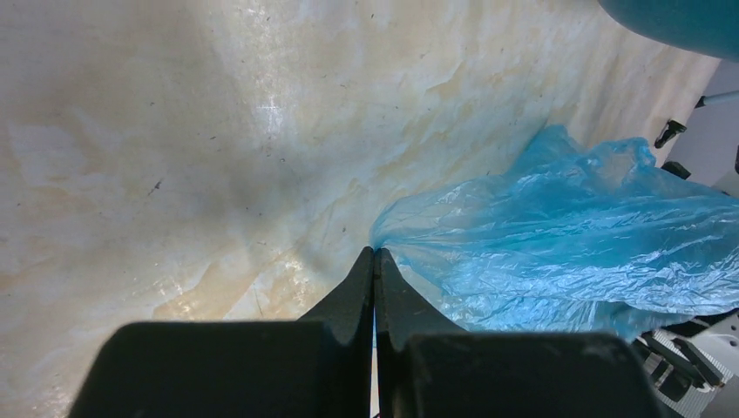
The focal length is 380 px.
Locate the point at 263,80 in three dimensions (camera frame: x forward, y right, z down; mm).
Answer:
(126, -38, -43)

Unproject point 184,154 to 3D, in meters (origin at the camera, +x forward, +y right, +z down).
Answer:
(0.121, -0.062, -0.018)

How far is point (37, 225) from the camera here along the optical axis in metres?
0.104

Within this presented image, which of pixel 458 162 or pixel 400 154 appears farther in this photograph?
pixel 458 162

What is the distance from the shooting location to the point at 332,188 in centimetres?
17.2

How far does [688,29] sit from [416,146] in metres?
0.135

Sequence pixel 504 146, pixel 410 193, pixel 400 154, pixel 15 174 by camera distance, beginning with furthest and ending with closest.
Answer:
1. pixel 504 146
2. pixel 410 193
3. pixel 400 154
4. pixel 15 174

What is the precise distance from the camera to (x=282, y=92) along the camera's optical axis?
5.22 inches

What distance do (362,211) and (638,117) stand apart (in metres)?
0.409

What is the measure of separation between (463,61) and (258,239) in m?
0.130

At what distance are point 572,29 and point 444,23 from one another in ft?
0.411

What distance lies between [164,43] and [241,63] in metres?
0.022

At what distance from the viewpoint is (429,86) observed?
18.0 centimetres

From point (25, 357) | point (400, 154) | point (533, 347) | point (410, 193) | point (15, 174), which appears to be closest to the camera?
point (533, 347)

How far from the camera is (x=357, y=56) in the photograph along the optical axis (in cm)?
14.5

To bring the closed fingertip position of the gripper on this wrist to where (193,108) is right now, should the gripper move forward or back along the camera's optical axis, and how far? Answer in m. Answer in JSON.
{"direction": "back", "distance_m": 0.033}

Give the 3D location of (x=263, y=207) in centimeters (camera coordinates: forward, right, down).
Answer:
(15.2, -4.5, -0.1)

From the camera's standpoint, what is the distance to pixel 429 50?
168 millimetres

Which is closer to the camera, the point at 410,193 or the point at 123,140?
the point at 123,140

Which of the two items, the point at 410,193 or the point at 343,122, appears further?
the point at 410,193

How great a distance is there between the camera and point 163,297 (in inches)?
5.58

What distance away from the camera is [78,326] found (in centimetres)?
12.6

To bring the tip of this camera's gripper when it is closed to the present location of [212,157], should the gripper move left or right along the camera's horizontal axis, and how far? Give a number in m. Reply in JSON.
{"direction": "left", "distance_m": 0.055}

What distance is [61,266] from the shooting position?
4.46 inches

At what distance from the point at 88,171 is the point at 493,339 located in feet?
0.391

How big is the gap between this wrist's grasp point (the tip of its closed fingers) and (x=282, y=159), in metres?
0.053

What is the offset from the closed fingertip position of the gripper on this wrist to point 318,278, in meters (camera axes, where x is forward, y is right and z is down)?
(0.047, -0.030, 0.017)
